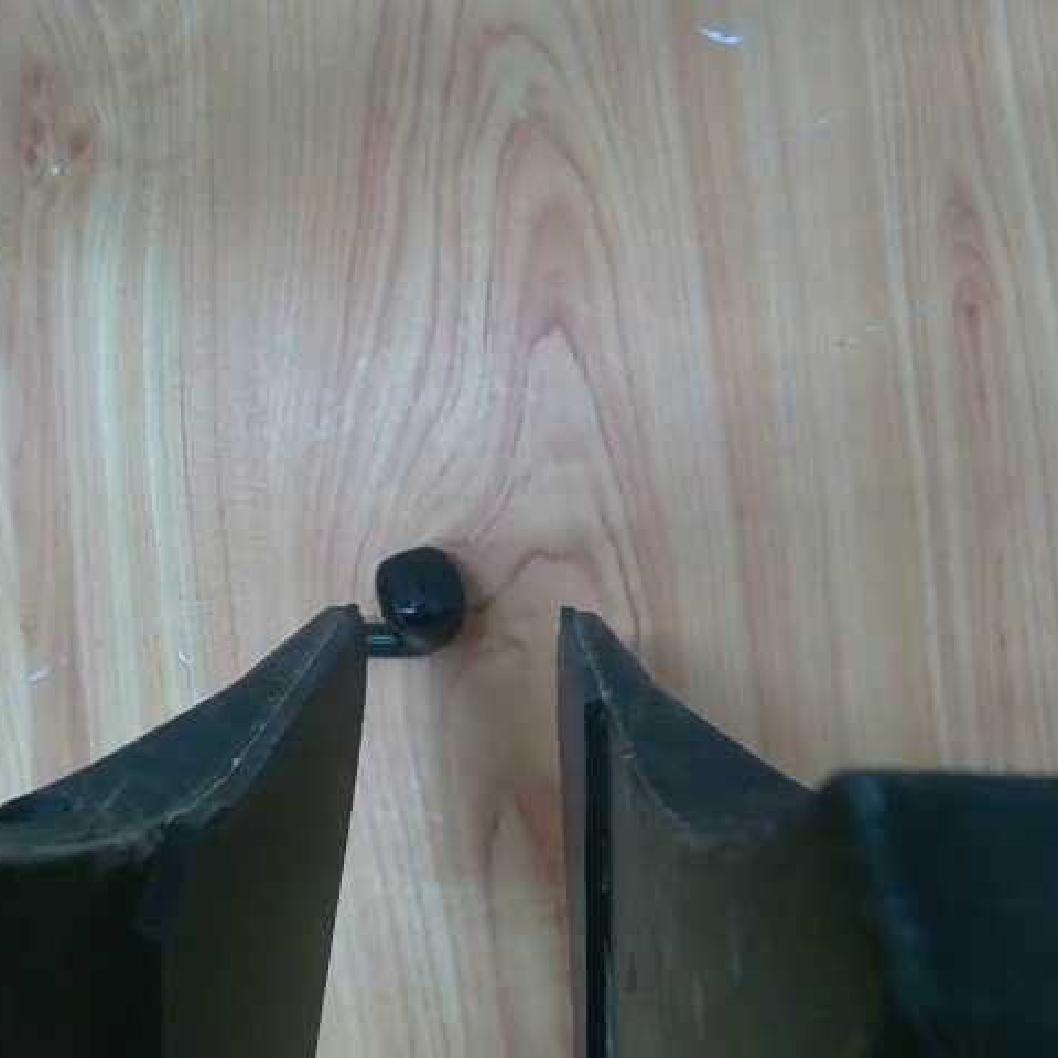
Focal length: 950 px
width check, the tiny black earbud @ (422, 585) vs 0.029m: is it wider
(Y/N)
N
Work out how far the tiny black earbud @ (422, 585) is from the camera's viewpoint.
0.161m
